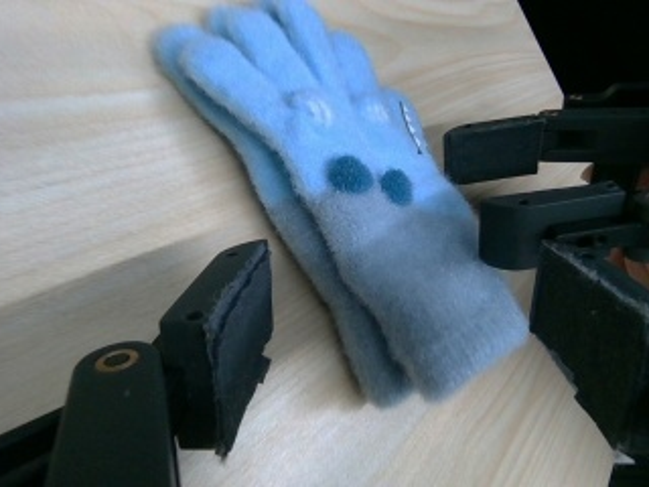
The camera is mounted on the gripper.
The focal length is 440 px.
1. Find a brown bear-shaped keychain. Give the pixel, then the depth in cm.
No brown bear-shaped keychain in view.
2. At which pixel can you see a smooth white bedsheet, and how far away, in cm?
Not in view.
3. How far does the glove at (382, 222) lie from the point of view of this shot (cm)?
Approximately 12.3cm.
